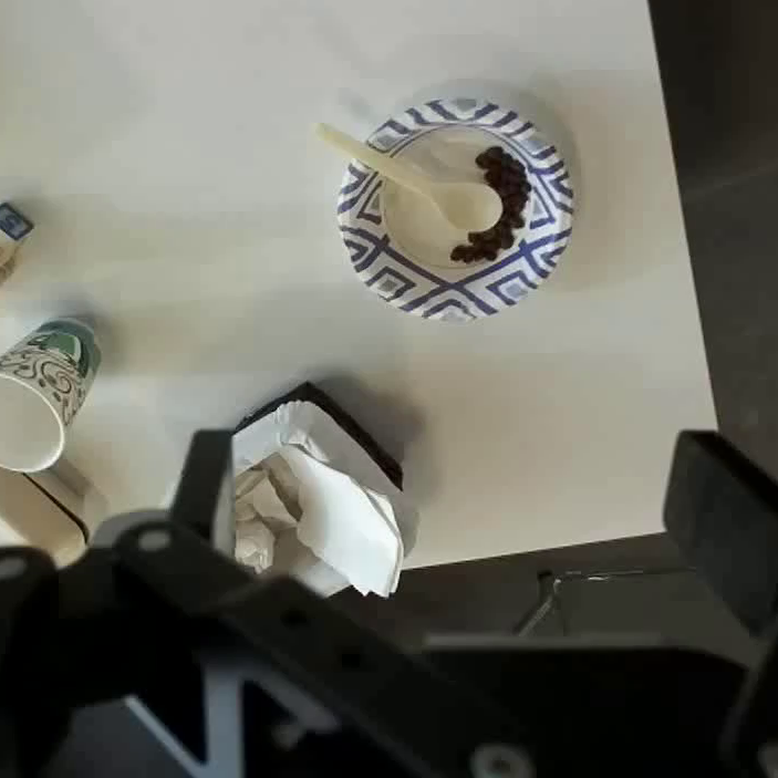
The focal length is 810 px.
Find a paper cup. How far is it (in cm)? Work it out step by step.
Location: (16, 400)
Edge pixels: (5, 353), (64, 440)
Size in the image = √((64 − 5)² + (440 − 353)²) = 105 px
Actual size ≈ 7.6 cm
Depth = focal length × actual size / size in the image = 810 × 7.6 / 105 = 58.6 cm
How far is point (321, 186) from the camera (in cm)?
57.0
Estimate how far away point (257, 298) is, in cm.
62.8
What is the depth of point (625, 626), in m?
1.68
